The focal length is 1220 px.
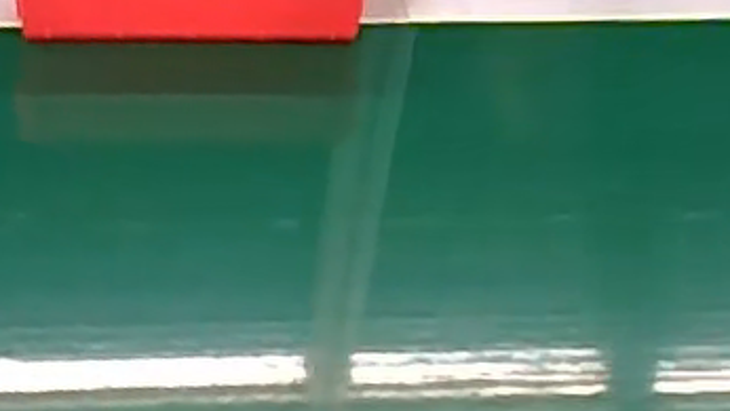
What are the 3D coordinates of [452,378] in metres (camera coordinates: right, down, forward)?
(0.042, 0.085, 0.610)

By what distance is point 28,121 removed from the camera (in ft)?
2.818

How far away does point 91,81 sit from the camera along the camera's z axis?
84.5 cm

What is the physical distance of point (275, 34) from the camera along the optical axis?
80.6 cm

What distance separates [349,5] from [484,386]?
0.296m

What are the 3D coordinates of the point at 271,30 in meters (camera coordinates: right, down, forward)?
(-0.062, -0.116, 0.805)

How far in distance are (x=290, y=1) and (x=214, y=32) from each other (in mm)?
55

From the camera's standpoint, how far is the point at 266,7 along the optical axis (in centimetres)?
79.6

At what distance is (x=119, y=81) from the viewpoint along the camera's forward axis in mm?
854

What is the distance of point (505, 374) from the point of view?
60.9cm

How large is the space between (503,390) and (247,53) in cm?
36.5

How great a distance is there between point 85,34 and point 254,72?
0.144m

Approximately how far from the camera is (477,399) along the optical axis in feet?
1.973

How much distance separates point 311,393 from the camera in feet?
1.983

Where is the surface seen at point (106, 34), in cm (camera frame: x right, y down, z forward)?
(-17.0, -11.3, 78.9)

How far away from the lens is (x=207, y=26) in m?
0.801
